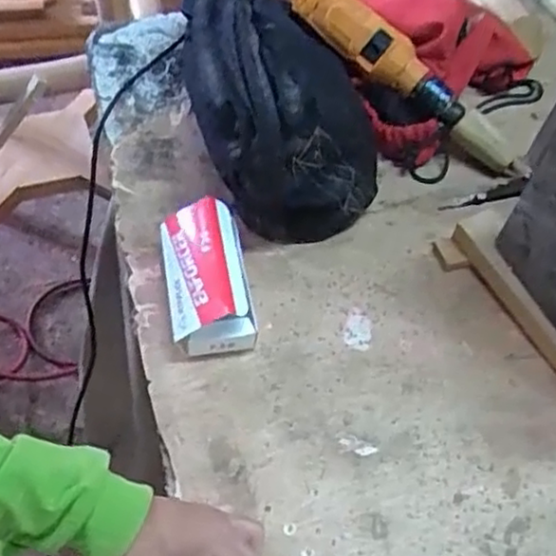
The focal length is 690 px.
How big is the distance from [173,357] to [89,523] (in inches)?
7.10

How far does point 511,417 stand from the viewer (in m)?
0.60

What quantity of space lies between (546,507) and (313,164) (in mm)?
351

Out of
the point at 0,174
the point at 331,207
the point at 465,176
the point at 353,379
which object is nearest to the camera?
the point at 353,379

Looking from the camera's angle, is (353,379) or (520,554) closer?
(520,554)

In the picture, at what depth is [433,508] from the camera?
0.56m

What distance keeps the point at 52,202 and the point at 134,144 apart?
0.93 m

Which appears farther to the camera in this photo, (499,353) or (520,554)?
(499,353)

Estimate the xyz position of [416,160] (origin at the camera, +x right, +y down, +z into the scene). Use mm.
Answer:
(153, -130, 763)

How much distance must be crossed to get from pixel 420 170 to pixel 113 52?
16.31 inches

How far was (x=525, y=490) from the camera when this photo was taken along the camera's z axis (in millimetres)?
569

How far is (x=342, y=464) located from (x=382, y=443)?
3.9cm

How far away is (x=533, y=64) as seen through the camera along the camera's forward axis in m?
0.84

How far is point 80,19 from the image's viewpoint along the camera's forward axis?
2.01 m

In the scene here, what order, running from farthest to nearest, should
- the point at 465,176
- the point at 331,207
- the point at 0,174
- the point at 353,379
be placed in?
the point at 0,174 > the point at 465,176 > the point at 331,207 > the point at 353,379

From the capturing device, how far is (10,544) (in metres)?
0.47

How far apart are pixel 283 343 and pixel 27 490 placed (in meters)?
0.26

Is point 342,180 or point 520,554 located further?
point 342,180

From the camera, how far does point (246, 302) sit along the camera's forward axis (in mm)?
593

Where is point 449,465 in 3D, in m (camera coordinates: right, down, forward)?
(0.141, 0.155, 0.577)

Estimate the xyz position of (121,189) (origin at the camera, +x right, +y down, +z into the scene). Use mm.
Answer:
(-164, -93, 721)

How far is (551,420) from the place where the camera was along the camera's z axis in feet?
1.98

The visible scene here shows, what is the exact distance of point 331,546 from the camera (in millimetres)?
535
